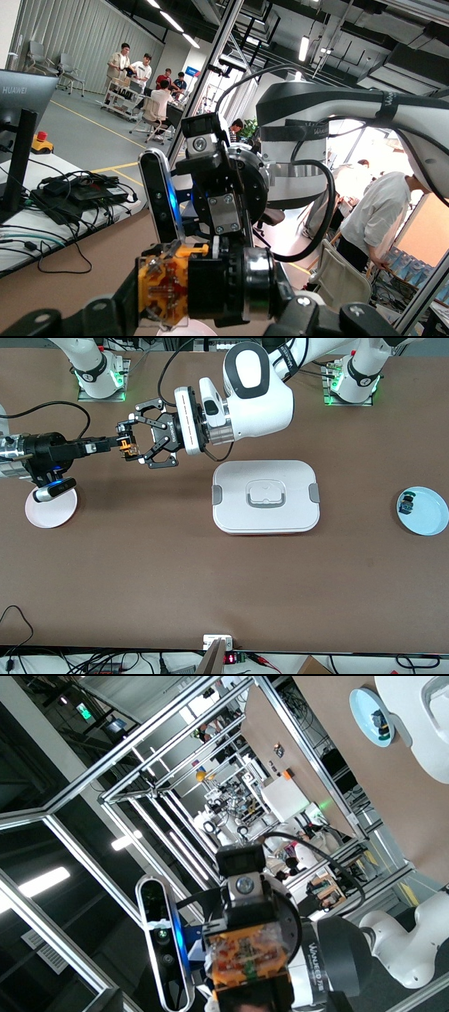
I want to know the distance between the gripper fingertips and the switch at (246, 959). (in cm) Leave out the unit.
2.7
